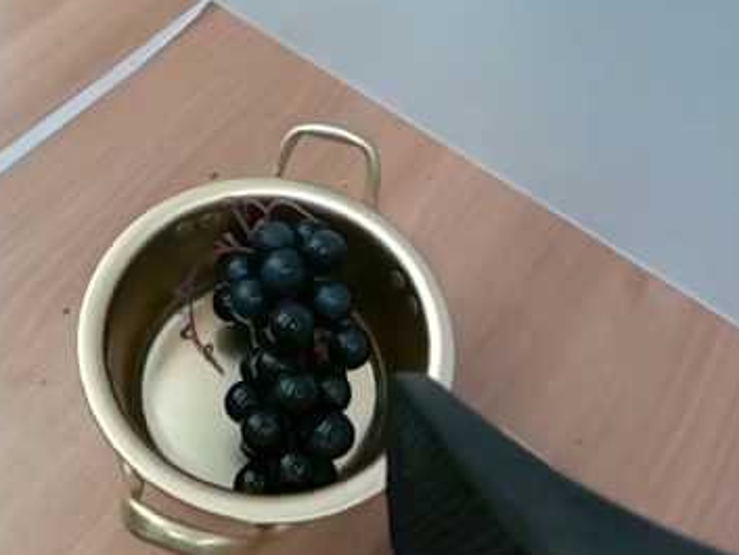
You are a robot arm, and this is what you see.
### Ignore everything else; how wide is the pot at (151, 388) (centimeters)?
Something like 16.4cm.

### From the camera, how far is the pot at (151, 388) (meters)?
0.411m from the camera.

